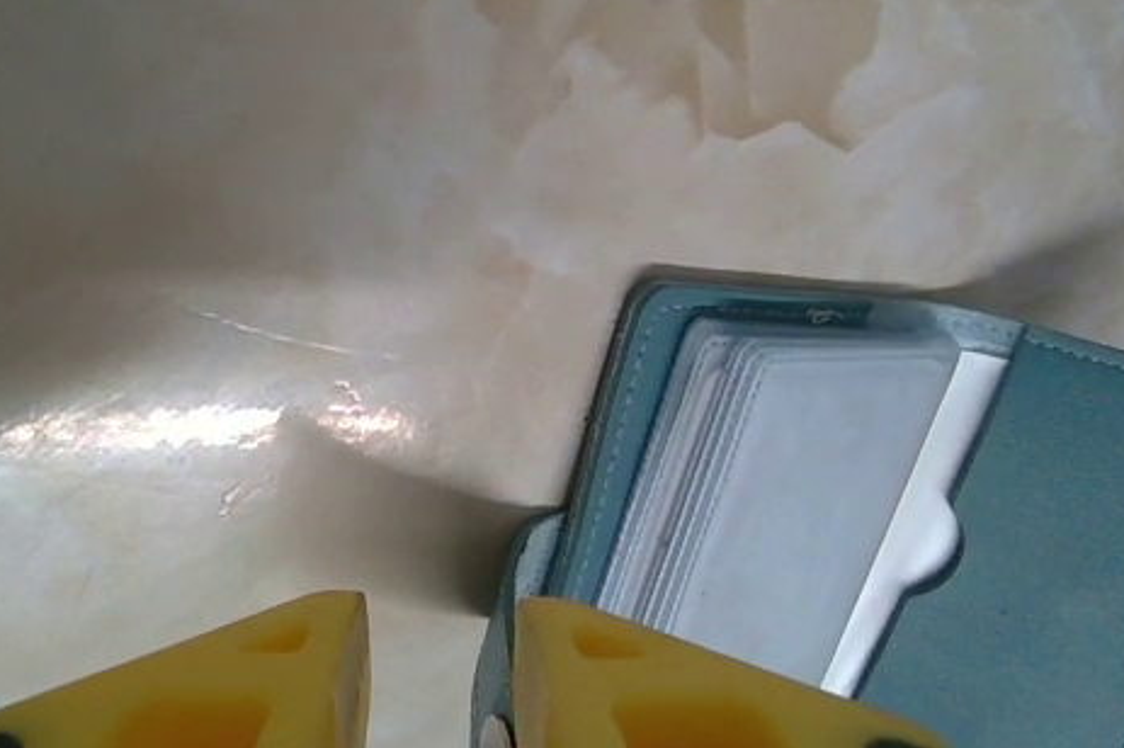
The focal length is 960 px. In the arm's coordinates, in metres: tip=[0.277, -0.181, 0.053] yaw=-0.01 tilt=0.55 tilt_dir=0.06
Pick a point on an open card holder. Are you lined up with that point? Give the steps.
Open card holder: pixel (1108, 552)
Going straight down, the gripper lands at: (282, 445)
Error right in the image: about 0.161 m
Error up in the image: about -0.057 m
Image right, in the arm's axes = (cos(yaw), sin(yaw)) = (cos(-0.01), sin(-0.01)) = (1.000, -0.010)
Image up, in the arm's axes = (-sin(yaw), cos(yaw)) = (0.010, 1.000)
Move = error right * image right + error up * image up = 0.161 * (1.000, -0.010) + (-0.057) * (0.010, 1.000) = (0.160, -0.059) m
Target = tip + move = (0.277, -0.181) + (0.160, -0.059) = (0.437, -0.240) m
Distance to move = sqrt(0.160^2 + (-0.059)^2) = 0.171 m
Lined up (within 0.02 m)? 0.171 >= 0.02, so no
